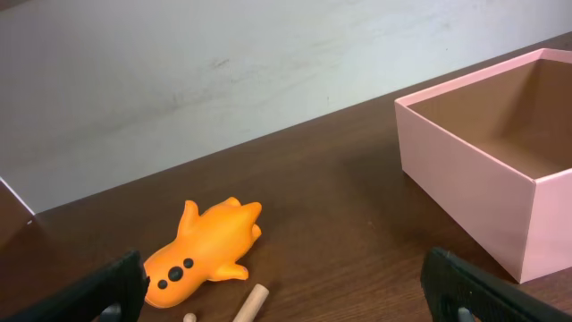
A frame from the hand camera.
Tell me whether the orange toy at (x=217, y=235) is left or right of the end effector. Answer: left
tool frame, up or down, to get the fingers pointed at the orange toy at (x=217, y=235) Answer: down
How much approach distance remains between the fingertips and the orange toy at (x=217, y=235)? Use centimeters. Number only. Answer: 17.3
